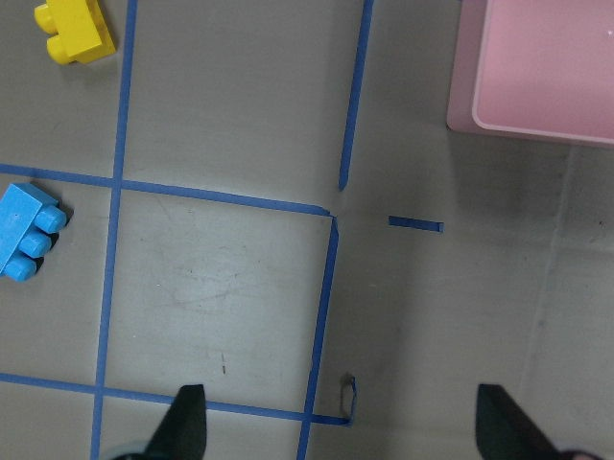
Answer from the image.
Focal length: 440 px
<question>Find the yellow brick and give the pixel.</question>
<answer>(76,32)</answer>
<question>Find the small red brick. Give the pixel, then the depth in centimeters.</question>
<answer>not in view</answer>
